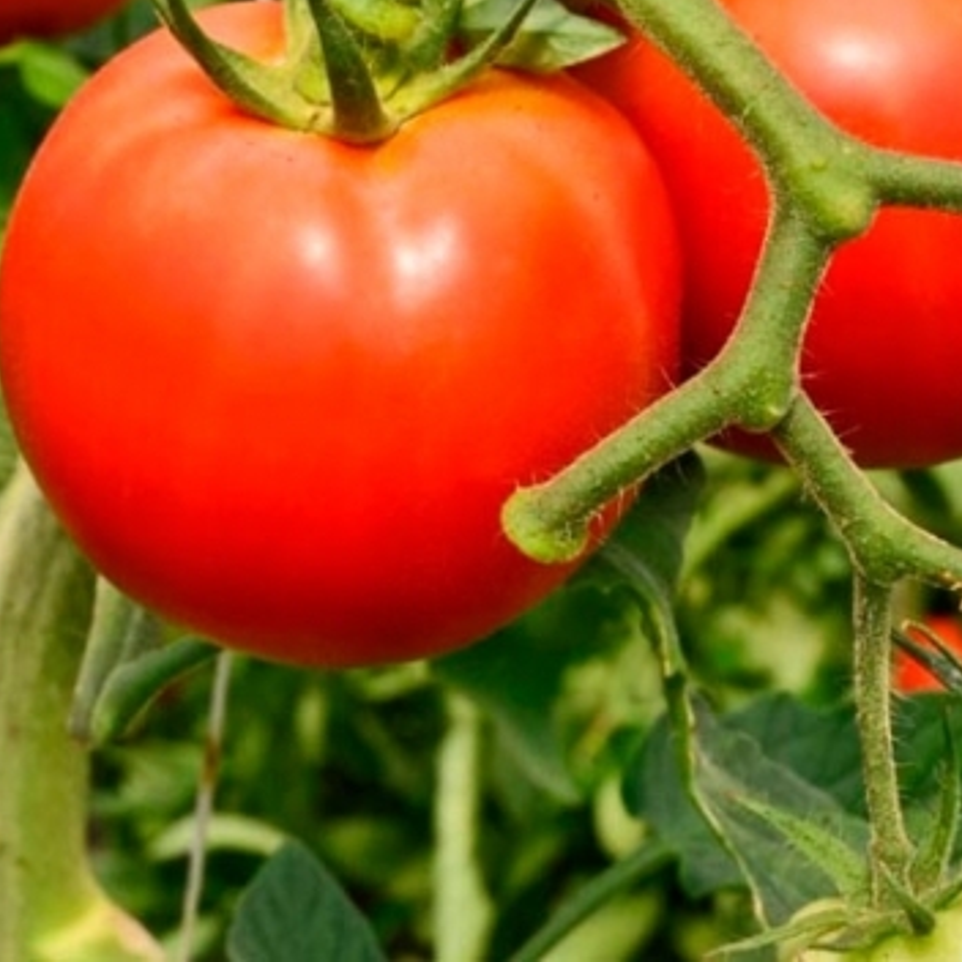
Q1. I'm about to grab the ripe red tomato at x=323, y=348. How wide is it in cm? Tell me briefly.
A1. 7.4 centimeters, roughly.

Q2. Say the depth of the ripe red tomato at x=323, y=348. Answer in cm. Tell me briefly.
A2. Looks like 39.2 centimeters.

